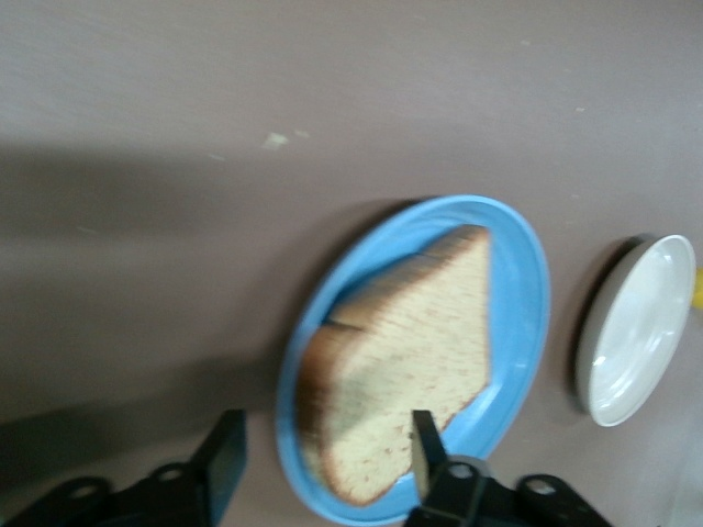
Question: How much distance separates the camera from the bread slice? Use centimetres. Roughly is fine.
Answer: 20 centimetres.

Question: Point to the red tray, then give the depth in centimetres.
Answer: Not found.

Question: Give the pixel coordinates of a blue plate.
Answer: (523, 301)

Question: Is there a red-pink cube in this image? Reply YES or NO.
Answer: NO.

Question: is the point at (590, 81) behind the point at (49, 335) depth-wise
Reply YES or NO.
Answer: YES.

